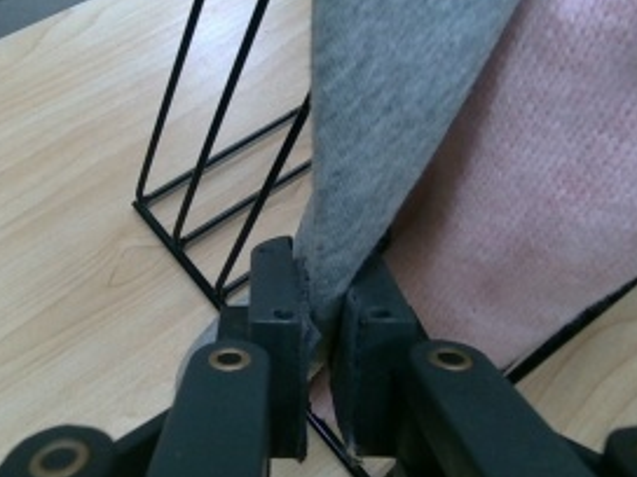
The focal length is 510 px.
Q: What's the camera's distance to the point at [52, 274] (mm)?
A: Roughly 208 mm from the viewpoint.
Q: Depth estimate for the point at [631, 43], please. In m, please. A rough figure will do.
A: Close to 0.08 m.
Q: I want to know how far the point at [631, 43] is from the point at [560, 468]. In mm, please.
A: 67 mm
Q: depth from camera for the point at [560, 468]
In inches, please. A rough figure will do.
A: The depth is 2 in.
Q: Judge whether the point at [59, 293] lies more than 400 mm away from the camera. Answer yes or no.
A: No
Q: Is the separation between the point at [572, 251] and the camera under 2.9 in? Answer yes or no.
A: No
